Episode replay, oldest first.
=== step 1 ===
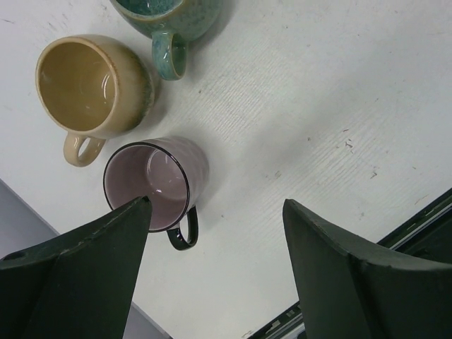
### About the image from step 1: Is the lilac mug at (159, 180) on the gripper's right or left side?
left

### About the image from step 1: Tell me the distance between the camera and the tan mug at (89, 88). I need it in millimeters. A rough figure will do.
300 millimeters

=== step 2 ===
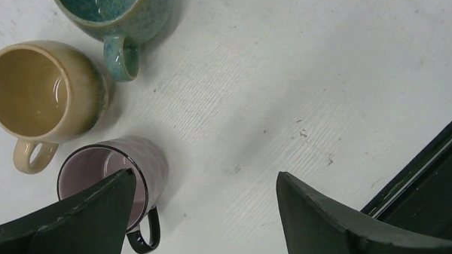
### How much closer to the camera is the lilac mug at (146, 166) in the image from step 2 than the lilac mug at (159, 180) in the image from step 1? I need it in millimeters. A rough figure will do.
66 millimeters

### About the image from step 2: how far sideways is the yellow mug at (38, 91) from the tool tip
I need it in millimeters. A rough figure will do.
left: 182 millimeters

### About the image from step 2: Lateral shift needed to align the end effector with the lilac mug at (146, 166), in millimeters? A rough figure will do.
left: 60 millimeters

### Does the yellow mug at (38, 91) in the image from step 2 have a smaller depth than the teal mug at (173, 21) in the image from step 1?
nope

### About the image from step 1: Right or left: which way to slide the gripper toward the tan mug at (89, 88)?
left

